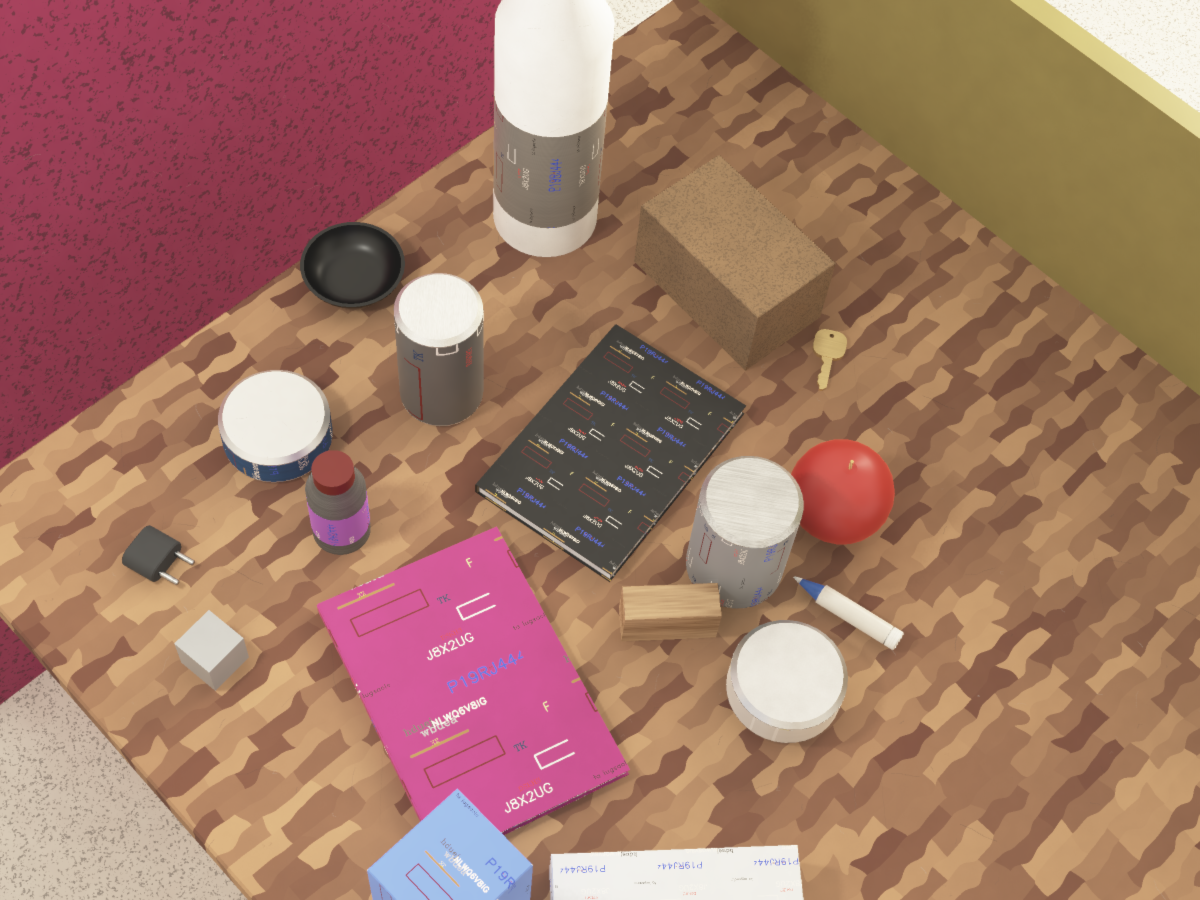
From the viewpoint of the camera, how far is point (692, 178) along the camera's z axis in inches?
57.11

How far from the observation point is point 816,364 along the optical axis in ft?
4.795

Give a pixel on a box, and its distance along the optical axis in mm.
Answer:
[732, 261], 1412 mm

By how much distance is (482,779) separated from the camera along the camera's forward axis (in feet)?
4.134

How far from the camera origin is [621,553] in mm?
1351

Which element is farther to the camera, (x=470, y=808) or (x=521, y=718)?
(x=521, y=718)

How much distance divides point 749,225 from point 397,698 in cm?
46.7

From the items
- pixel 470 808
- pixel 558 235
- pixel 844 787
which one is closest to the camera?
pixel 470 808

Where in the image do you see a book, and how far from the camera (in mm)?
(472, 686), 1294 mm

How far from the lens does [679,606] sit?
1.303 m

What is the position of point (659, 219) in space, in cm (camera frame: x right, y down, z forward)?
(4.7, -18.4, 142.8)

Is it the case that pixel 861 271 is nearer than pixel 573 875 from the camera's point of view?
No

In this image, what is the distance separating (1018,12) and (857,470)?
14.54 inches

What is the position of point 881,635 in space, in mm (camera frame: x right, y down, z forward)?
(209, 138, 1330)

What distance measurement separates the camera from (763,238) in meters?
1.425

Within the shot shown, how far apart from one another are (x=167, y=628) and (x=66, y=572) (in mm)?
90

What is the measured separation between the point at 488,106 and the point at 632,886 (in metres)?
1.046

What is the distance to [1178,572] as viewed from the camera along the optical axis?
1.385 metres

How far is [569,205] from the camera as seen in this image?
56.88 inches
